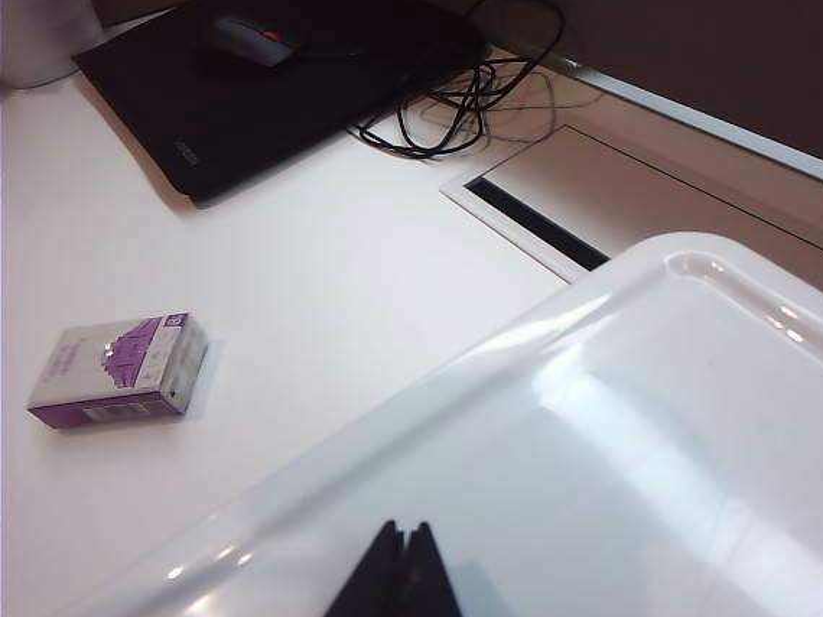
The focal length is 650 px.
How far left/right must the TCP travel to sit in line with the purple-and-white box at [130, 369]? Answer: 17.0 centimetres to the left
How far past the fingertips, in the pointing direction, is the purple-and-white box? Answer: 20.4 centimetres
